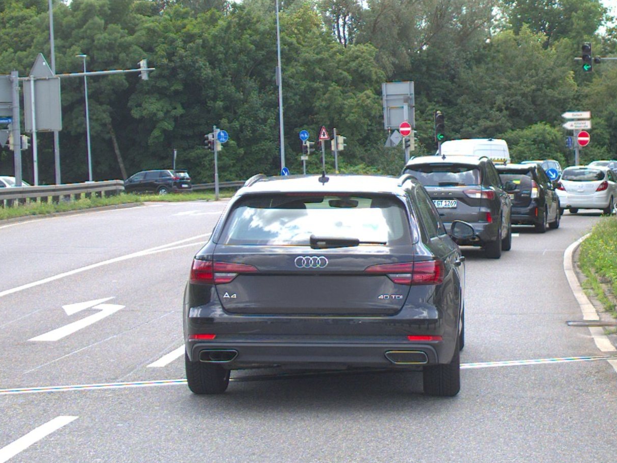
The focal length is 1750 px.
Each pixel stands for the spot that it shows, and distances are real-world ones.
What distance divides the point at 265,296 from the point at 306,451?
1.27 meters

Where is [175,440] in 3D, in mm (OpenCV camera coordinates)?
(-751, 1169, 9893)

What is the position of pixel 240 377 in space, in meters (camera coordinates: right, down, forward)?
(-0.44, 0.93, 11.26)

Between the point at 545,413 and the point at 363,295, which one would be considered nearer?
the point at 363,295

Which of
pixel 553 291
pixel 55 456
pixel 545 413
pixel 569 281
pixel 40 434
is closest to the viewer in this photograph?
pixel 55 456

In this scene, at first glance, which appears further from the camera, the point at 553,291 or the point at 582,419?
the point at 553,291

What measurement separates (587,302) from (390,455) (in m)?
10.3

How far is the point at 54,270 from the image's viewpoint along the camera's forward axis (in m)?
24.3

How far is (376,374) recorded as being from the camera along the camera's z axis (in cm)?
1027

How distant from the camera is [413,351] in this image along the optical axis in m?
10.2

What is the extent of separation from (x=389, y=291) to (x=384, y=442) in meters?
0.95

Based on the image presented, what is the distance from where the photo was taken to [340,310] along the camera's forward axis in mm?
10342

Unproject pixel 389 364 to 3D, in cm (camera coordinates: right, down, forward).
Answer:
(48, 77, 1022)

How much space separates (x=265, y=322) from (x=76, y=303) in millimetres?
9140

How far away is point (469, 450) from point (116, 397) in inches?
119

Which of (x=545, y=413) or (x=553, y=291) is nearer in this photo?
(x=545, y=413)

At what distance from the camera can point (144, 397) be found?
38.3 ft

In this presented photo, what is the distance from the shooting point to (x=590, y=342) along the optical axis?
49.3ft

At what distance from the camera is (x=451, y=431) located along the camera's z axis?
10.1 m

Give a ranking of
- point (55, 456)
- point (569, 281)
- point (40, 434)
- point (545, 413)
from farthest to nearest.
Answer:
point (569, 281)
point (545, 413)
point (40, 434)
point (55, 456)

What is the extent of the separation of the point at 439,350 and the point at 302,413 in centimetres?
99

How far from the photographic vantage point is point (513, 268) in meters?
25.6

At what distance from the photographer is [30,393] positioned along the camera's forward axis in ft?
38.6
